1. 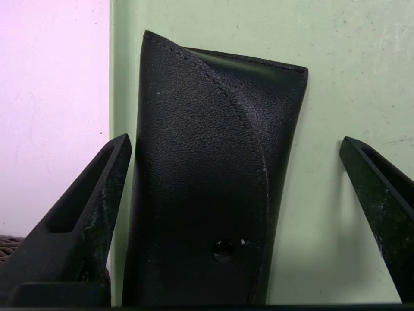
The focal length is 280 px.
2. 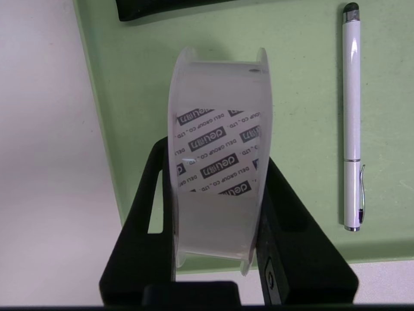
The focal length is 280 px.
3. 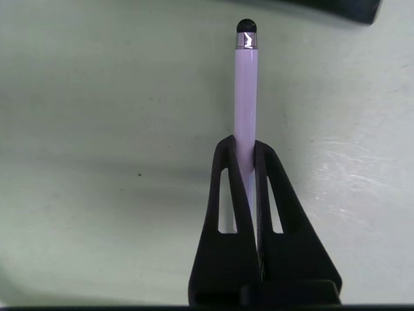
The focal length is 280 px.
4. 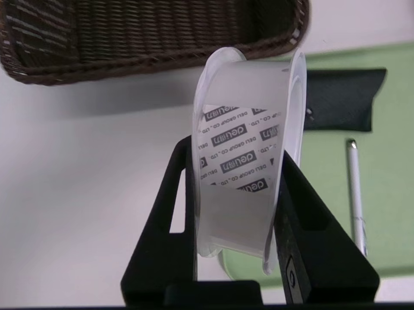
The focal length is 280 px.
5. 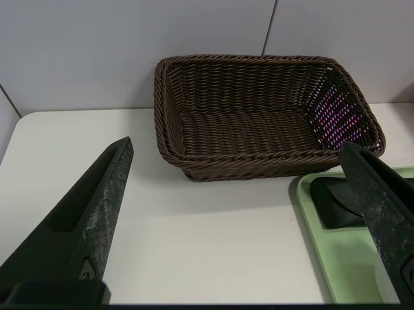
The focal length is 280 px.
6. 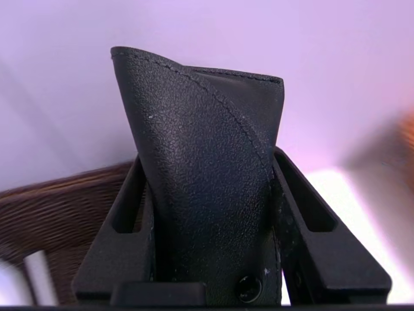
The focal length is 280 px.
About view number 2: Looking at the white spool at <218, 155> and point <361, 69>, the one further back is point <361, 69>.
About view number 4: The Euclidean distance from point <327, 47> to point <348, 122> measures 106 mm.
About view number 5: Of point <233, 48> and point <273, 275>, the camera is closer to point <273, 275>.
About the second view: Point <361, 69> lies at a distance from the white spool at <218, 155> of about 116 mm.
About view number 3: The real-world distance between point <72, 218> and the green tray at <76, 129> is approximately 50 mm.
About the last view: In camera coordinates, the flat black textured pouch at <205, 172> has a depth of 94 mm.
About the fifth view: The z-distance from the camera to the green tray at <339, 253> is 358 mm.
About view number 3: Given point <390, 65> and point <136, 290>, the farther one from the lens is point <136, 290>.
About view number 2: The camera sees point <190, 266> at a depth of 210 mm.
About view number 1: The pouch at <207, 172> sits 111 mm from the camera.
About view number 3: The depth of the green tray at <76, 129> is 143 mm.
